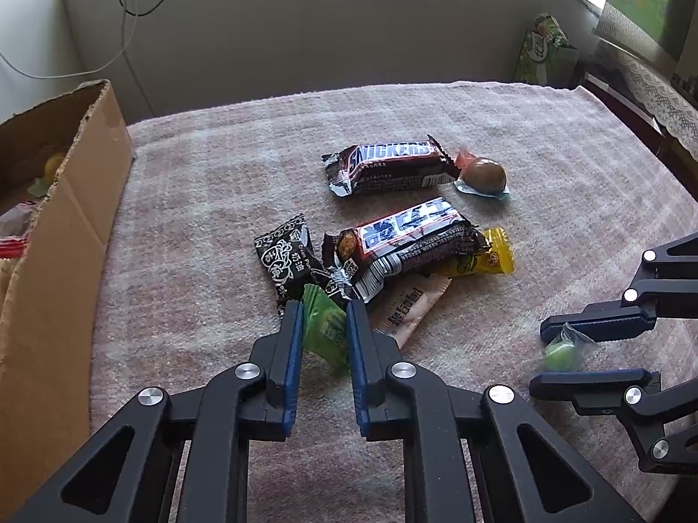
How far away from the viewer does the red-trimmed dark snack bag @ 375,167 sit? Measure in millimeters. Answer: It's 172 mm away.
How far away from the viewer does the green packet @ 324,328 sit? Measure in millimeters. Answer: It's 113 mm away.
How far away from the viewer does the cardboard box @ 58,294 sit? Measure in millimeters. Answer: It's 93 mm away.
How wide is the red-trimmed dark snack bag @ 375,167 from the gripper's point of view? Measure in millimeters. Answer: Roughly 29 mm.
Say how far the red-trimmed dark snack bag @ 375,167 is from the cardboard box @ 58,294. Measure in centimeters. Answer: Just about 16.8 cm.
